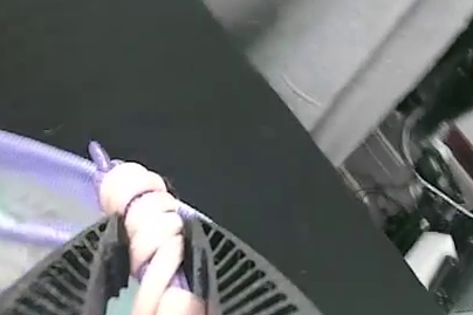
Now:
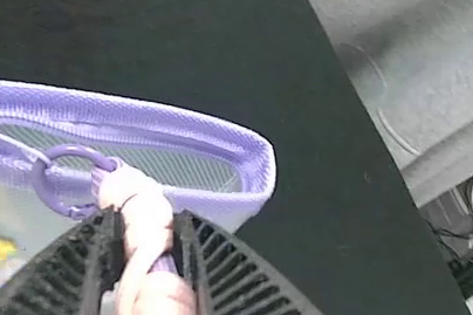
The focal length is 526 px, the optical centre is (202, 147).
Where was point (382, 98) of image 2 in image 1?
[280, 62]
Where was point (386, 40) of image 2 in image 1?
[271, 8]
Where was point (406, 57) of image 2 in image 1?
[291, 21]
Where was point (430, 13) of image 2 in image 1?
out of view
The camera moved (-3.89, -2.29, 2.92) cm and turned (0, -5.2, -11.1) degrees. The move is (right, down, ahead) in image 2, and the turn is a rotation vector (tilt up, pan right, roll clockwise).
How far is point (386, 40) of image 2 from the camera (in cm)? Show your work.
Same point in image 1: (271, 8)
Lens distortion: small
With the camera's turn undone = (271, 8) rotated by (0, 5.2, 11.1) degrees = (346, 26)
Shift in x = 346 - 386 = -40 px
Pixels from centre = 346 - 202 = 144 px
Depth = (focal length * move right - pixels from centre * move ahead) / shift = (526 * (-3.89) - 144 * 2.92) / (-40) = (-2046.14 - 420.48) / (-40) = -2466.62 / (-40) = 61.7 cm
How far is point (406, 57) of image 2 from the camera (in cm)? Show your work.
Same point in image 1: (291, 21)
Lens distortion: small
With the camera's turn undone = (291, 21) rotated by (0, 5.2, 11.1) degrees = (364, 43)
Shift in x = 364 - 406 = -42 px
Pixels from centre = 364 - 202 = 162 px
Depth = (focal length * move right - pixels from centre * move ahead) / shift = (526 * (-3.89) - 162 * 2.92) / (-42) = (-2046.14 - 473.04) / (-42) = -2519.18 / (-42) = 60.0 cm
